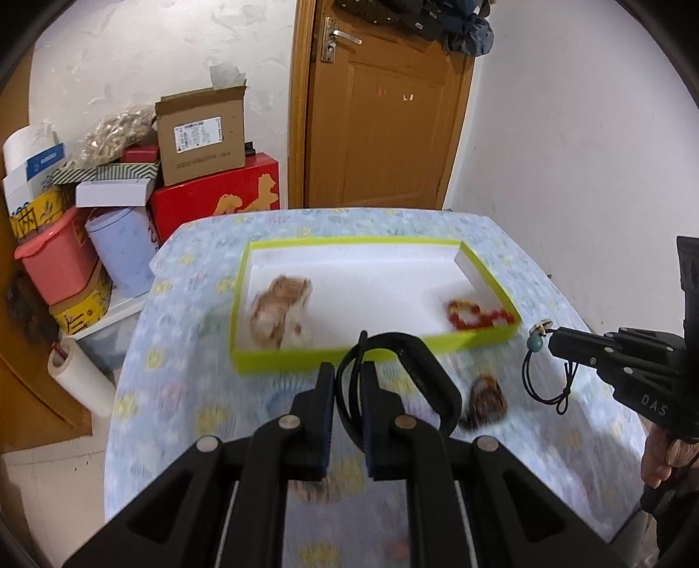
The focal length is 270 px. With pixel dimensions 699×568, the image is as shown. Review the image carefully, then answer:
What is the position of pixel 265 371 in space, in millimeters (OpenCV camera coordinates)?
(-65, 58, 207)

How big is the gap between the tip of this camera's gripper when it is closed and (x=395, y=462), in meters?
0.067

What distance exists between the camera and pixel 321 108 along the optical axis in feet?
2.472

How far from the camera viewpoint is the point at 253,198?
746 millimetres

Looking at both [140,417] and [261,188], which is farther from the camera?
[261,188]

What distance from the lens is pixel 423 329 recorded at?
0.259 m

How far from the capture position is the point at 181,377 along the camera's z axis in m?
0.195

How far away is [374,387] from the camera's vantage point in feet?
0.325

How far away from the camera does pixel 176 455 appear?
14.6cm

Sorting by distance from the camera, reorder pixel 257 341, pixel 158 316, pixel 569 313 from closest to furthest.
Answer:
pixel 257 341 → pixel 158 316 → pixel 569 313

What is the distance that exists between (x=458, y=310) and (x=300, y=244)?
0.194 meters

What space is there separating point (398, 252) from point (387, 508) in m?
0.281

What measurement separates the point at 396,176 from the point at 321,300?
3.516ft

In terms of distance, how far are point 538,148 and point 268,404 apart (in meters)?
1.403

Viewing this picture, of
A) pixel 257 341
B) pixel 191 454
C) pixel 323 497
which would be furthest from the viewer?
pixel 257 341

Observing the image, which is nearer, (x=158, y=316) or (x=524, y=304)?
(x=158, y=316)

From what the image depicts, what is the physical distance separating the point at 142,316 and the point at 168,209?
52.2cm

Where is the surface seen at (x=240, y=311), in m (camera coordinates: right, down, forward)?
(-0.097, 0.011, 0.237)

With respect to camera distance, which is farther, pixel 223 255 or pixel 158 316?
pixel 223 255

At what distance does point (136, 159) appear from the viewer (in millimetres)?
436

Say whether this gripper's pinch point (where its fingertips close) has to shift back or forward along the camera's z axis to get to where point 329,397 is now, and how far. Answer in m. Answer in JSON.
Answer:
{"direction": "back", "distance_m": 0.035}

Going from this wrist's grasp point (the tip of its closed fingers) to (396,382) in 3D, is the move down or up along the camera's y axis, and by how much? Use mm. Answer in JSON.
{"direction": "down", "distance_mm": 35}

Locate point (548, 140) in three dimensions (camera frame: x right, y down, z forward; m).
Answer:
(0.922, -0.724, 0.785)

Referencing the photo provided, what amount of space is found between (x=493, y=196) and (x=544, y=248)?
0.390 m

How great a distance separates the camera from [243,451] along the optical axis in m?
0.067

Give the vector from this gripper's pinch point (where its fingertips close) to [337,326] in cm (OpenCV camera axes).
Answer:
(-0.7, -1.0, 12.3)

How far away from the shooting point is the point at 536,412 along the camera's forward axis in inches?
7.61
